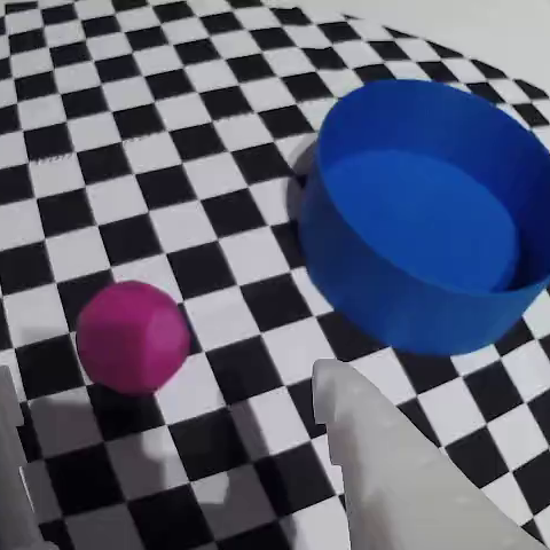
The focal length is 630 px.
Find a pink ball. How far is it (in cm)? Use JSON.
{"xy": [131, 327], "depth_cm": 17.2}
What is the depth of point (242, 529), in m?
0.171
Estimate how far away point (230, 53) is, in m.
0.292
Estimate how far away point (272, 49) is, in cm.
29.7
